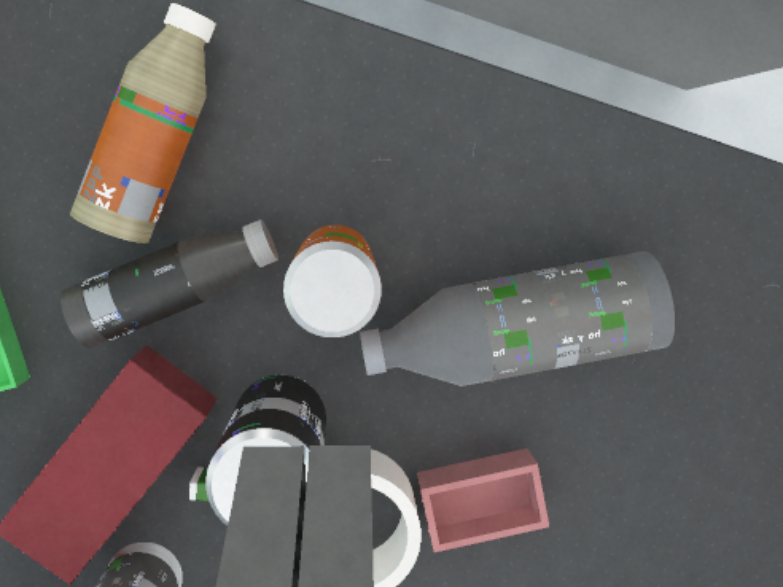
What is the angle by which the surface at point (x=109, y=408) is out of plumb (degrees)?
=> About 90°
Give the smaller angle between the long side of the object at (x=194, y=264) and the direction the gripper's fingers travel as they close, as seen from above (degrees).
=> About 22°
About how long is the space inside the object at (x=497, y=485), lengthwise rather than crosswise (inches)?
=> About 3in
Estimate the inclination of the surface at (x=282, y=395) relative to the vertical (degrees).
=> About 0°
